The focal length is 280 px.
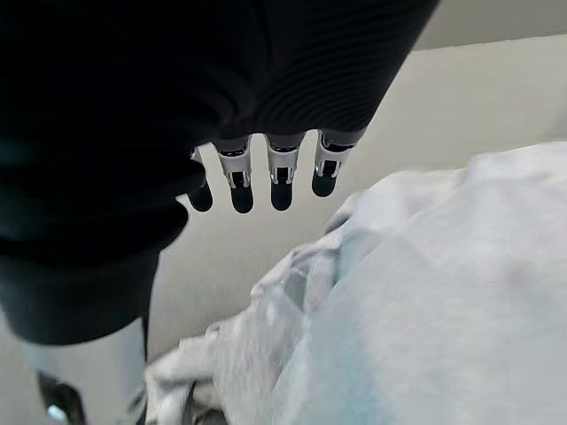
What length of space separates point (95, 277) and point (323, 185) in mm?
150

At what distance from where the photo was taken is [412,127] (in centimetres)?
46.6

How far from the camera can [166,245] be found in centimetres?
7.2

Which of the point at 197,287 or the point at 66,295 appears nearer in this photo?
the point at 66,295

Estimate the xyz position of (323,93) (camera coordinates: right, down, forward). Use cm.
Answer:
(1.5, -3.7, 7.9)

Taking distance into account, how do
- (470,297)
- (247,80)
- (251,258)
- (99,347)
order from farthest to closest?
(251,258) → (470,297) → (99,347) → (247,80)

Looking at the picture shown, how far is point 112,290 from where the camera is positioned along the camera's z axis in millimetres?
72

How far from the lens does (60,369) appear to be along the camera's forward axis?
0.086 metres

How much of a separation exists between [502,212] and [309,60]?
0.183 metres

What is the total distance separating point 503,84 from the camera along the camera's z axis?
0.464 m

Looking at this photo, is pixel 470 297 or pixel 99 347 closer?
pixel 99 347

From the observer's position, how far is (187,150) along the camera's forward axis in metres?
0.067

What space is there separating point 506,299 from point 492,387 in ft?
0.147

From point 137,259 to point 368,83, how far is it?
0.077 metres

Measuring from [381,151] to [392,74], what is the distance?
414mm

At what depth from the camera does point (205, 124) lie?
6.4 centimetres

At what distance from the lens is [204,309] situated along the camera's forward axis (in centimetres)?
40.7

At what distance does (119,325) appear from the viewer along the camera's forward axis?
87 mm

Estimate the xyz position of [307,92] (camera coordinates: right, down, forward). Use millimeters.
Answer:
(10, -37, 77)

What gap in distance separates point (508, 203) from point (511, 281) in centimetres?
6.2

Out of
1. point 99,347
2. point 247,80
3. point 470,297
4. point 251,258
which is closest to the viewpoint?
point 247,80

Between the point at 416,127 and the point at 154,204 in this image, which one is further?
the point at 416,127

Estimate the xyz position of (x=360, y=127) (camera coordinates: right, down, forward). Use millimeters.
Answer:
(32, -36, 101)
